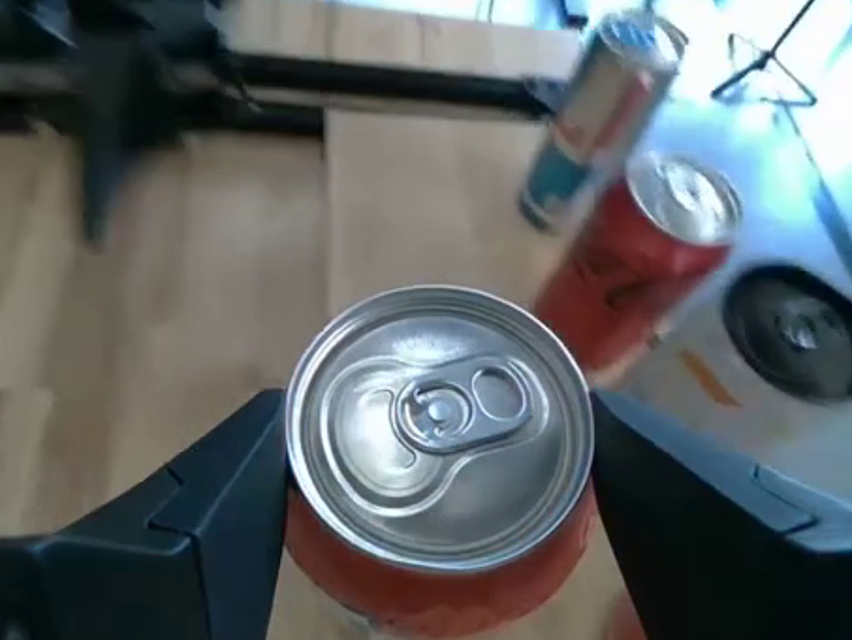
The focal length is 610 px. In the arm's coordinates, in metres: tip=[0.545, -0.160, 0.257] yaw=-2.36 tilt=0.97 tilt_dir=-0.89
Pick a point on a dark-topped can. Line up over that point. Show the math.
Dark-topped can: pixel (802, 334)
Spot straight below the gripper: (453, 413)
Offset right in the image: about 0.133 m
Offset up in the image: about 0.061 m
Image right, in the arm's axes = (cos(yaw), sin(yaw)) = (cos(-2.36), sin(-2.36)) = (-0.710, -0.704)
Image up, in the arm's axes = (-sin(yaw), cos(yaw)) = (0.704, -0.710)
Move = offset right * image right + offset up * image up = 0.133 * (-0.710, -0.704) + 0.061 * (0.704, -0.710) = (-0.051, -0.137) m
Target = tip + move = (0.545, -0.160) + (-0.051, -0.137) = (0.494, -0.297) m
Distance to move = sqrt((-0.051)^2 + (-0.137)^2) = 0.146 m
Lined up to begin with (within 0.02 m)? 0.146 >= 0.02, so no
